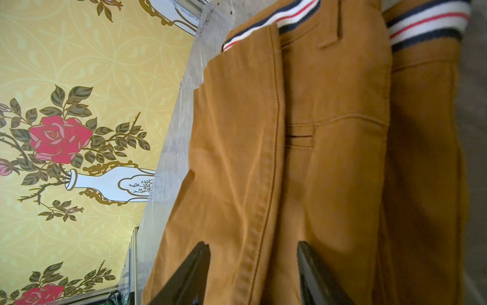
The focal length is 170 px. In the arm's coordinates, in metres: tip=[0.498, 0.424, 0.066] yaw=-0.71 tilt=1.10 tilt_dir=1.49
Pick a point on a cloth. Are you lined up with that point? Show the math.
Cloth: pixel (290, 159)
Spot straight below the gripper: (283, 246)
Offset right in the picture: about 0.011 m
Offset up in the picture: about 0.053 m
Picture right, in the arm's axes = (cos(yaw), sin(yaw)) = (cos(-0.71), sin(-0.71)) = (0.758, -0.652)
Picture up, in the arm's axes = (-sin(yaw), cos(yaw)) = (0.652, 0.758)
Move = offset right * picture right + offset up * picture up = 0.011 * (0.758, -0.652) + 0.053 * (0.652, 0.758) = (0.043, 0.033) m
Target = tip + move = (0.498, 0.424) + (0.043, 0.033) = (0.541, 0.457) m
Distance to move = sqrt(0.043^2 + 0.033^2) = 0.054 m
Lined up (within 0.02 m)? 0.054 >= 0.02, so no
